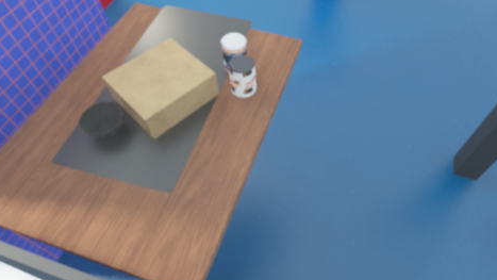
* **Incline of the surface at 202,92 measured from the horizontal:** 90°
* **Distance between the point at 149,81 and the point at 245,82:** 26.1 cm
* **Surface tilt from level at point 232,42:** 1°
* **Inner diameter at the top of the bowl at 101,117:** 10.9 cm
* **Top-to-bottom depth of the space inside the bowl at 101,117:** 4.9 cm
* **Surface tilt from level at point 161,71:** 0°
